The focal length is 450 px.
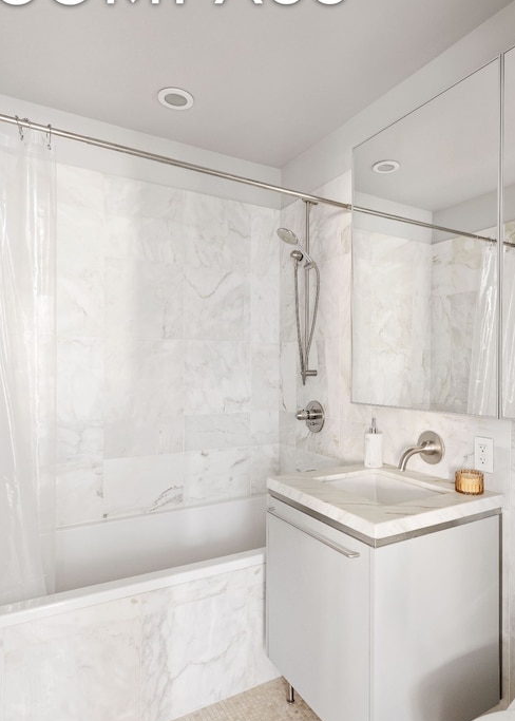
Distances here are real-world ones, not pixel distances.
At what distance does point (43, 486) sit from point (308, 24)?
1.79 meters

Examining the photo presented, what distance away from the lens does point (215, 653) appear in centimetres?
167

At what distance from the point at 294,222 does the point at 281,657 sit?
213 cm

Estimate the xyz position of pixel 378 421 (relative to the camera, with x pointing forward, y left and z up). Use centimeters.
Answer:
(196, -54, -27)

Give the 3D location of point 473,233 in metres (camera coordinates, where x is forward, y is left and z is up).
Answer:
(1.44, -0.70, 0.41)

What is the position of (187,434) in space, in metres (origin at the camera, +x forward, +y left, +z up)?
(2.44, 0.37, -0.40)

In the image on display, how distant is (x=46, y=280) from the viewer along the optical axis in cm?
160

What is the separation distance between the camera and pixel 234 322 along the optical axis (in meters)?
2.61

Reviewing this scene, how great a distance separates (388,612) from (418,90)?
1858mm

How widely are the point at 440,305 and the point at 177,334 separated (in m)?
1.37

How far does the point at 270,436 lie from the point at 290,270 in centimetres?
99

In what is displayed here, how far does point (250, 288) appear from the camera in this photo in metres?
2.66

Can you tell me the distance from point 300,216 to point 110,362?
1.28 m

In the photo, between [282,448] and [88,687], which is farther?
[282,448]

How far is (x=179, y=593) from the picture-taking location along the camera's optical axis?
1.60 m

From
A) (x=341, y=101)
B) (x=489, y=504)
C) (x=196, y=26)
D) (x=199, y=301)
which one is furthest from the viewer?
(x=199, y=301)

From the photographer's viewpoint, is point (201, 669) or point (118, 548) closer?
point (201, 669)

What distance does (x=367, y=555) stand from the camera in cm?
119

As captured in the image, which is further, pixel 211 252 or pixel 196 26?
pixel 211 252

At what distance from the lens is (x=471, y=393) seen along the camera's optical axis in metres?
1.42

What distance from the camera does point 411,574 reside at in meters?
1.22

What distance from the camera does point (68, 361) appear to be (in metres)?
2.17

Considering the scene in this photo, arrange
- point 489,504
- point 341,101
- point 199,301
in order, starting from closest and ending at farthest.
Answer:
point 489,504, point 341,101, point 199,301
